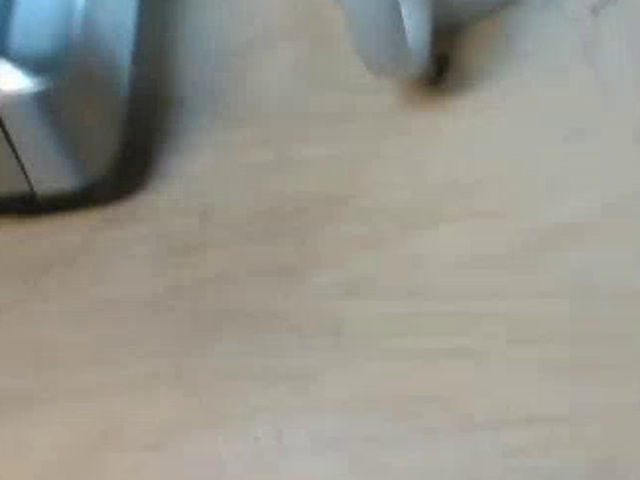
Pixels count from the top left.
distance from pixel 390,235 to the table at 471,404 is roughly 0.062 meters
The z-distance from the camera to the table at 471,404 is 0.312 meters.
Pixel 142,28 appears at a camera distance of 0.429 meters.
